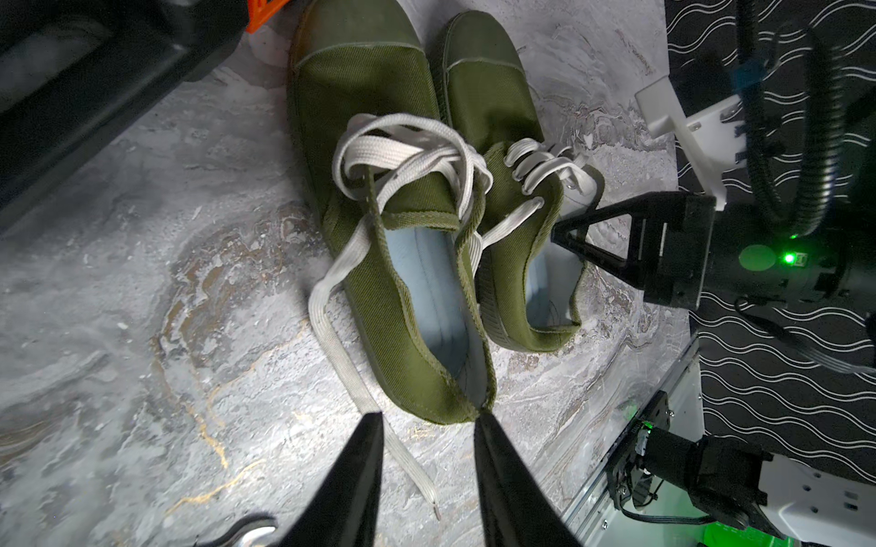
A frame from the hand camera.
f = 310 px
L/R of the olive-green shoe at <488, 103> w.r.t. gripper = Right
the olive-green shoe at <488, 103> forward distance from tips along the gripper's pointing direction = 188 millimetres
